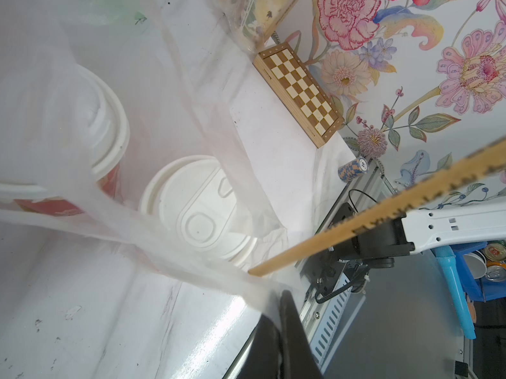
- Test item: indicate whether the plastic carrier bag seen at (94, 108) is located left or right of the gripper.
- Left
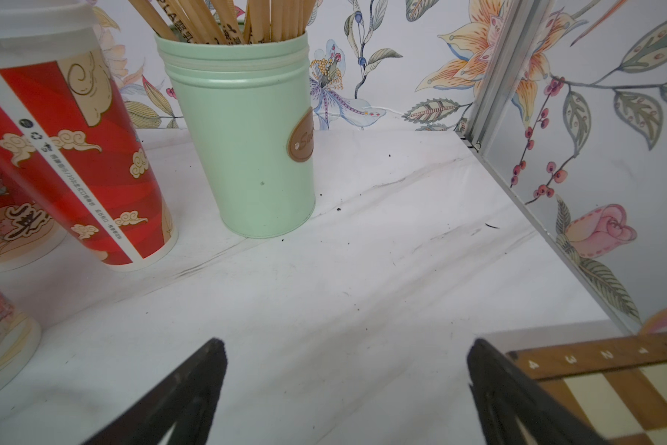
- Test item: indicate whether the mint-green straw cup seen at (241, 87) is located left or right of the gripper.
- Left
